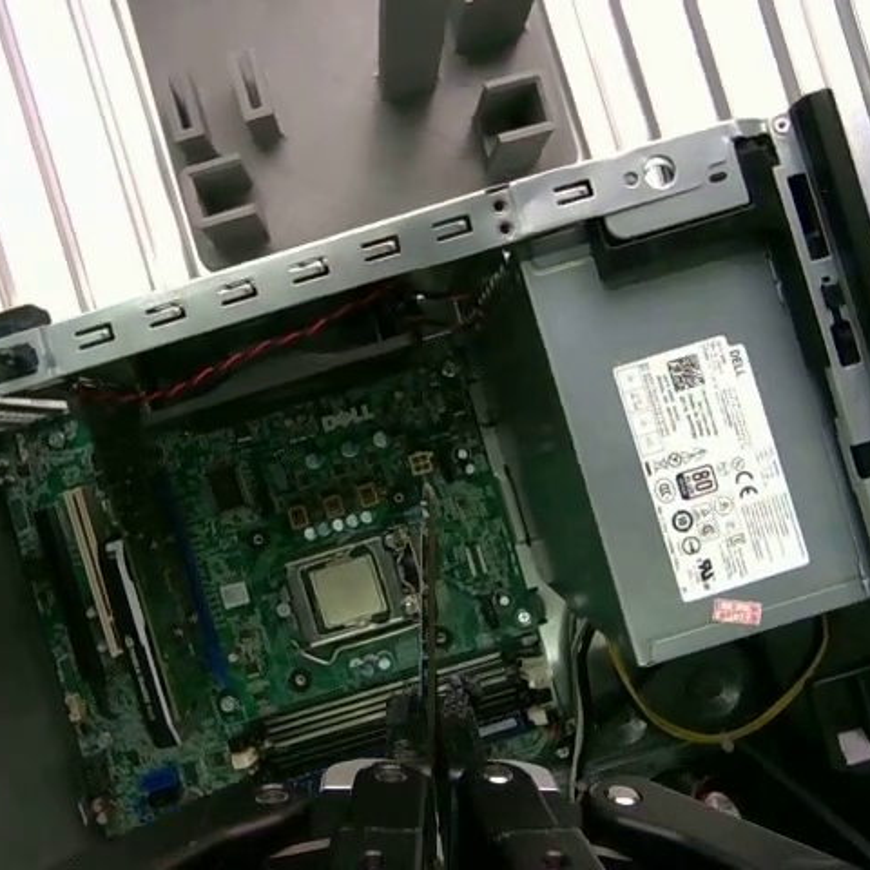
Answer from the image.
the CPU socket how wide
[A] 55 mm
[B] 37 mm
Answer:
A
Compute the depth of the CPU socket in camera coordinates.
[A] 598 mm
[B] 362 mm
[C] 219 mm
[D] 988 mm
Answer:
B
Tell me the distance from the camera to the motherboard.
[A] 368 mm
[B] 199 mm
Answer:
A
